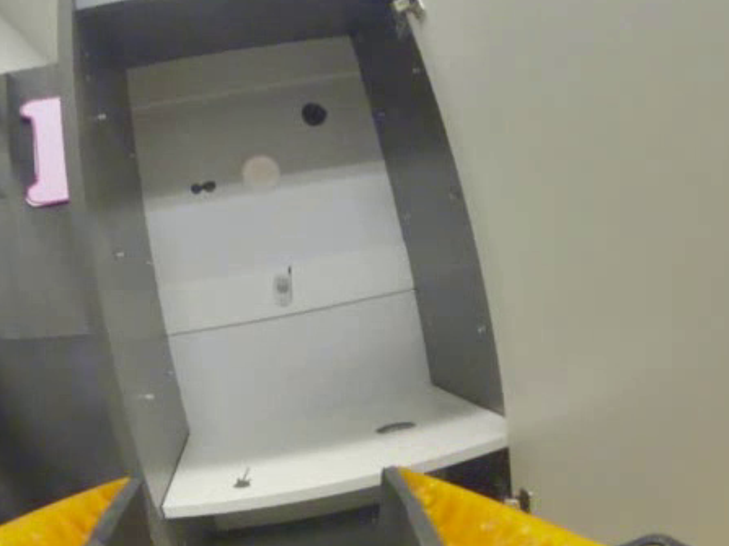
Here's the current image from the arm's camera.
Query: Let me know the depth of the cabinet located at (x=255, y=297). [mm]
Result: 400 millimeters
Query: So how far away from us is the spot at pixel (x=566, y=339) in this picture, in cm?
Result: 22.6 centimeters
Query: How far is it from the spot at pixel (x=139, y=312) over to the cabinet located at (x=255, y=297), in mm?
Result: 114 millimeters
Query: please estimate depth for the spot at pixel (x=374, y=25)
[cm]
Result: 37.6 centimeters
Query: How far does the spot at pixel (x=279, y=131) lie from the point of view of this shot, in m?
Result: 0.408 meters
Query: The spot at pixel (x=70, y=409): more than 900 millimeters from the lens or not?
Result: no
